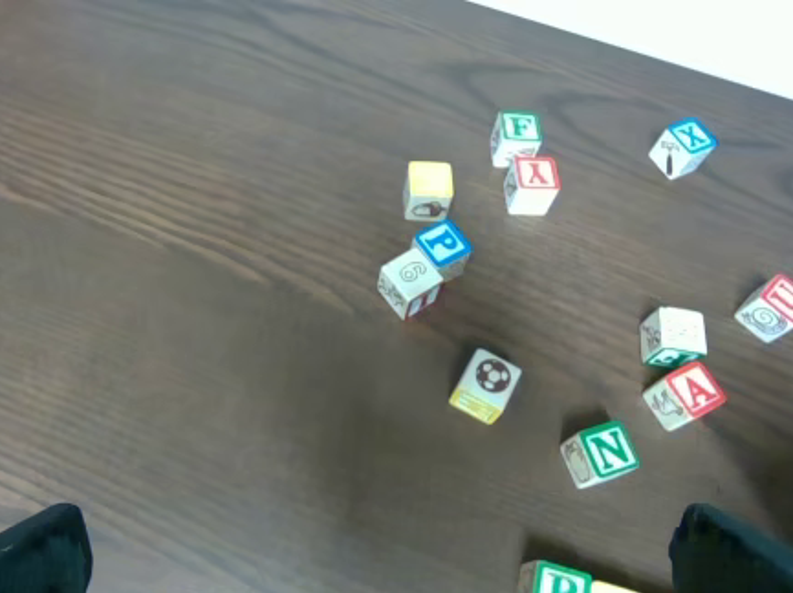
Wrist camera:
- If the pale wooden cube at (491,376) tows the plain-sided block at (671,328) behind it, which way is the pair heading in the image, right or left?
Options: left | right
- left
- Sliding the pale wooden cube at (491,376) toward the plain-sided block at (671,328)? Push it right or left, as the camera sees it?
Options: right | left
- right
